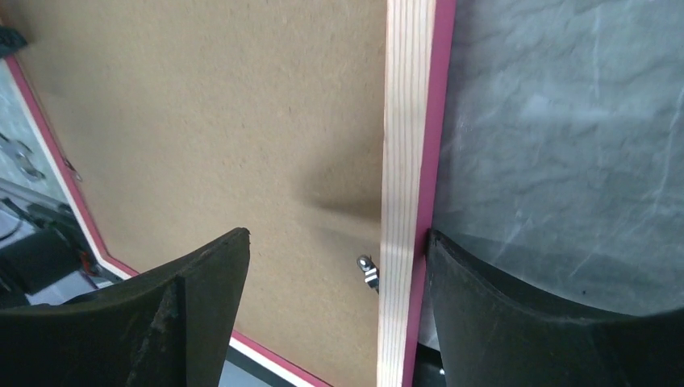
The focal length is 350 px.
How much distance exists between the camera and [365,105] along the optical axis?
0.444 feet

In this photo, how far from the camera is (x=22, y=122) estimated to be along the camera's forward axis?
1.125 ft

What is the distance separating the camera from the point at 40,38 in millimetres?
232

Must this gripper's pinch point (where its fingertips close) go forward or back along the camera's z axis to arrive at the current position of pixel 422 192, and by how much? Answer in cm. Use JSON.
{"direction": "back", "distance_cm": 1.9}

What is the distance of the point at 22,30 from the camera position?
0.786 ft

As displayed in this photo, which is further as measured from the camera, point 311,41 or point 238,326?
point 238,326

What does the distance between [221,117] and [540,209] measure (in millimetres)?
151

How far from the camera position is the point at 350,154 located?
0.149 m

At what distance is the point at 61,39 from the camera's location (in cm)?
21.9

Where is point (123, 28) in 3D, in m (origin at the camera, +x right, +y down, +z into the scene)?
(-0.121, -0.088, 0.186)

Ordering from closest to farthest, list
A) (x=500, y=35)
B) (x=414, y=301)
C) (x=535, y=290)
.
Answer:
(x=535, y=290) → (x=500, y=35) → (x=414, y=301)

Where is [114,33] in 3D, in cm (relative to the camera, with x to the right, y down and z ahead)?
(-13.0, -8.8, 19.2)

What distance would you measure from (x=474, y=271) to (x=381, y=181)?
0.062m

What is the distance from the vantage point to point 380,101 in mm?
131

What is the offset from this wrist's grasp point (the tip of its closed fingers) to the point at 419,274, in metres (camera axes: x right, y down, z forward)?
(0.037, 0.017, 0.004)

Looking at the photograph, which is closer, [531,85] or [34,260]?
[531,85]

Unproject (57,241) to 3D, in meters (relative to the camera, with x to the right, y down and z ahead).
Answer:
(-0.334, 0.057, 0.398)

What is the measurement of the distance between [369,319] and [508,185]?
10.9 centimetres

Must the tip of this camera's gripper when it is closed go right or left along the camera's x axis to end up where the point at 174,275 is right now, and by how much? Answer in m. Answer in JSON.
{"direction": "left", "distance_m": 0.040}

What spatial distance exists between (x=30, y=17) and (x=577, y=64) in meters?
0.311

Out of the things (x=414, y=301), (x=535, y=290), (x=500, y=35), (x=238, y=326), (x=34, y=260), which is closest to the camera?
(x=535, y=290)

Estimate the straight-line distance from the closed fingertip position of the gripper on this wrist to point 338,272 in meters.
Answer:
0.045

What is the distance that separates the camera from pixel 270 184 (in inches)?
7.19

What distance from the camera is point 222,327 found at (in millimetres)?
116

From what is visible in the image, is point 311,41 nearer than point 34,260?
Yes

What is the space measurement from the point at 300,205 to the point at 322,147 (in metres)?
0.038

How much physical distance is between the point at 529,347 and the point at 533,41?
0.086 metres
